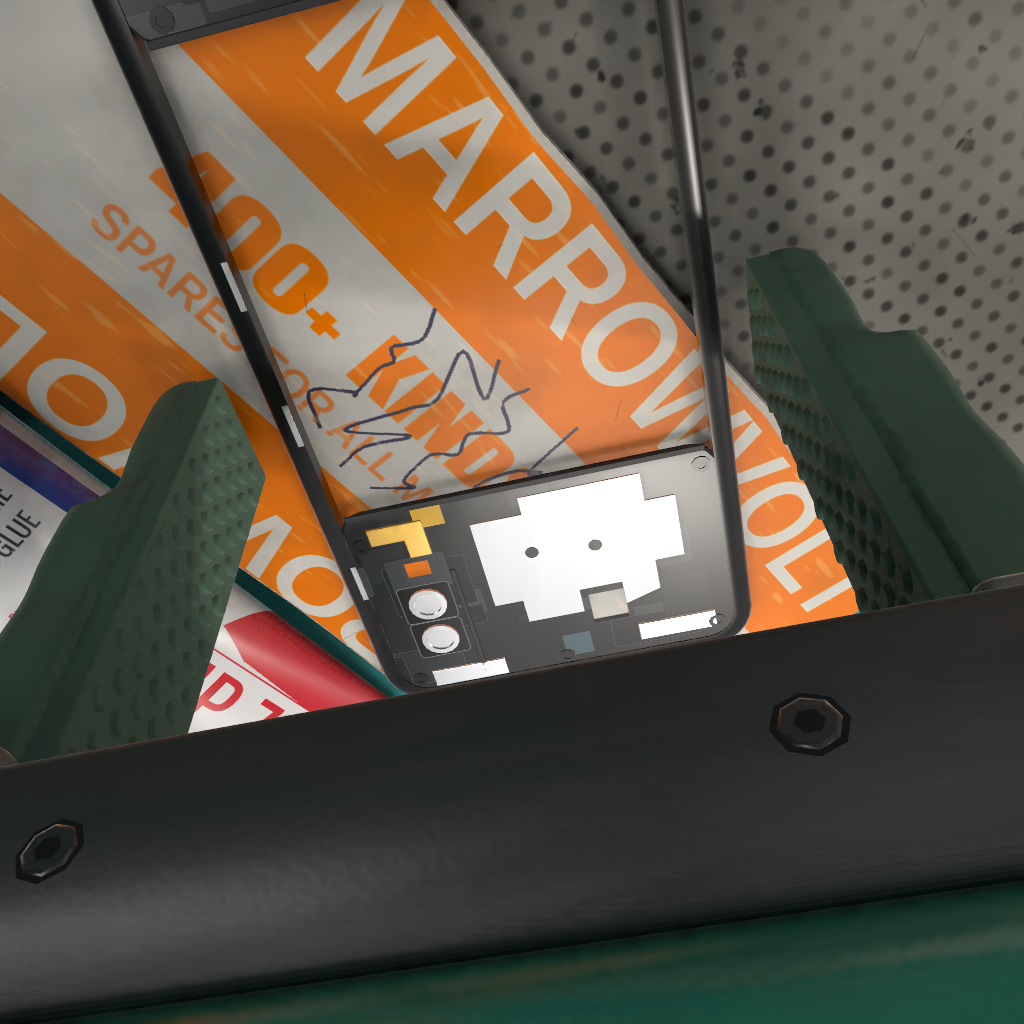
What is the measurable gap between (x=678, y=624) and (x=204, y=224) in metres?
0.111

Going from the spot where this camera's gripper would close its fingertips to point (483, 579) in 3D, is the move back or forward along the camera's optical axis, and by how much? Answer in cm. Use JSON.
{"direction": "forward", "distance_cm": 3.0}

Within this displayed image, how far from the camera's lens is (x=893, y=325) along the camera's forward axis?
16.2 cm

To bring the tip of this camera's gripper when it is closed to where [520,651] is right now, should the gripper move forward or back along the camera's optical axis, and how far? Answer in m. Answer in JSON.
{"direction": "forward", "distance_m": 0.041}

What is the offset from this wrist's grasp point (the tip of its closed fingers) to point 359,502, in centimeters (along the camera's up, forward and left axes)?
(-2.0, 2.2, 2.4)

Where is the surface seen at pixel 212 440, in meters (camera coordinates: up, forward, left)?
(0.010, 0.141, 0.043)

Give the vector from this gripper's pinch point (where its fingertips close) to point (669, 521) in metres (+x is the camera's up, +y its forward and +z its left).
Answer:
(-0.023, 0.023, -0.032)

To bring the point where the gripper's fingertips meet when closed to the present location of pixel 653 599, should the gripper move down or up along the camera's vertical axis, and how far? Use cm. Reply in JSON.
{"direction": "down", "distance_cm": 3.8}

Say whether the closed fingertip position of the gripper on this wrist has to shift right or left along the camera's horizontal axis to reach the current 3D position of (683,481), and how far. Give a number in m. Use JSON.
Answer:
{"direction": "right", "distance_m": 0.033}

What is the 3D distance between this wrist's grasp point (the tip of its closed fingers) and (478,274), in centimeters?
1.5

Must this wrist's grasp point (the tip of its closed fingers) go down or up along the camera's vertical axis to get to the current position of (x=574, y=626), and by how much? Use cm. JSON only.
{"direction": "down", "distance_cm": 4.4}

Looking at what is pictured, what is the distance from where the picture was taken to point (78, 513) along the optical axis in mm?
125

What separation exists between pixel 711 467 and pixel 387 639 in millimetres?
71

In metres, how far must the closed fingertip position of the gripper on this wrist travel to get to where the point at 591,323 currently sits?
0.019

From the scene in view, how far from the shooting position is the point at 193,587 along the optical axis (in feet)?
0.412

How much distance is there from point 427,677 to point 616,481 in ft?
0.192

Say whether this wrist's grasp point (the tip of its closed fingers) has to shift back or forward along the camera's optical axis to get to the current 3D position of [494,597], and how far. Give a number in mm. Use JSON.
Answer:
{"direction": "forward", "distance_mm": 32}

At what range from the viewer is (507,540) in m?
0.176

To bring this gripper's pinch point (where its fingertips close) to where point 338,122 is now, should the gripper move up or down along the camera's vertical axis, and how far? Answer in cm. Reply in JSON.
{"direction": "up", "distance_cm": 3.3}

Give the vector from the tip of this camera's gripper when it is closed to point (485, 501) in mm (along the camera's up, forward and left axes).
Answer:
(-20, 20, 1)
